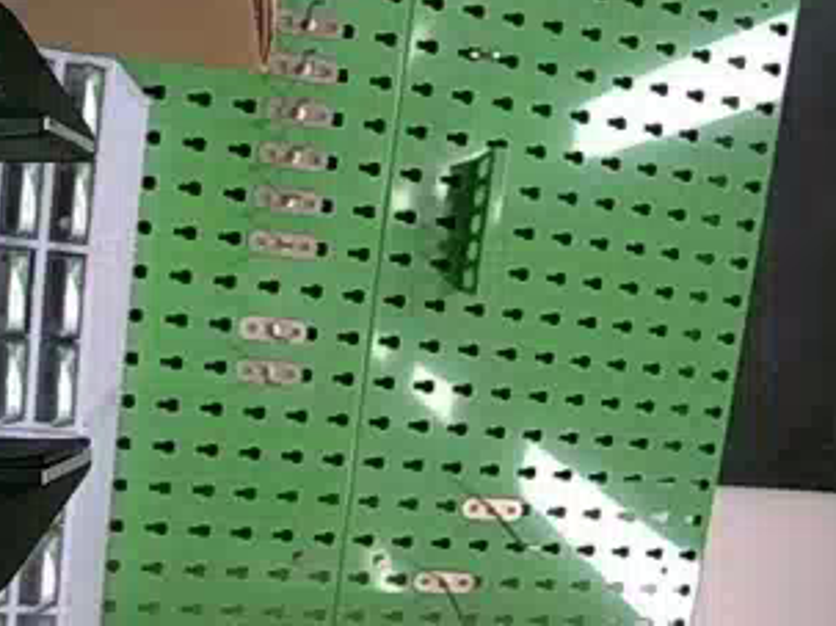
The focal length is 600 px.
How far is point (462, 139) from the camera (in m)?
0.745
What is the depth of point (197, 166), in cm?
69.1
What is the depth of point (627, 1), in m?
0.745
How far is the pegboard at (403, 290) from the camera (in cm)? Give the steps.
Actual span: about 78.3 cm
Endpoints: (136, 277), (742, 308)
Apparent span = sqrt((742 - 136)^2 + (308 - 277)^2) = 607 px
Distance from the camera = focal length * actual span / apparent span = 600 * 78.3 / 607 = 77.4 cm
